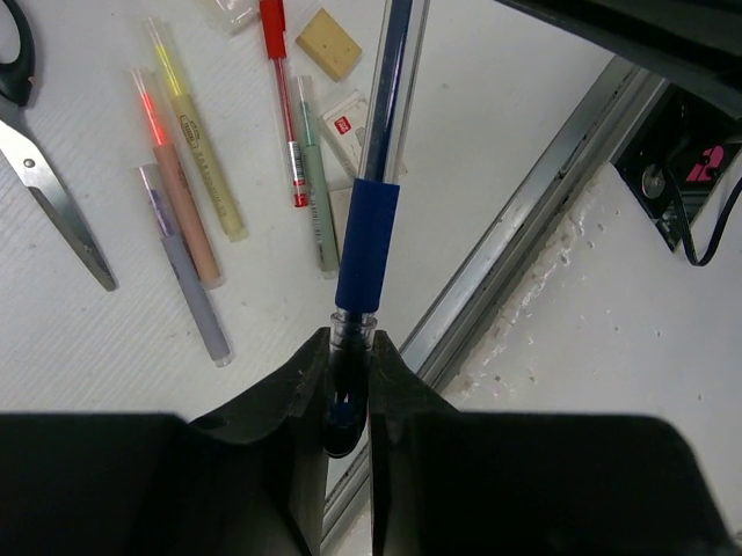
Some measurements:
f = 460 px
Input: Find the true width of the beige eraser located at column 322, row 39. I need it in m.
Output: 0.032 m
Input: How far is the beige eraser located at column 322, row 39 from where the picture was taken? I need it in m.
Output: 0.252 m
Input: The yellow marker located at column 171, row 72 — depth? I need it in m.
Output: 0.230 m
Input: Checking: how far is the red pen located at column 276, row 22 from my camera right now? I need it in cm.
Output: 24.4 cm
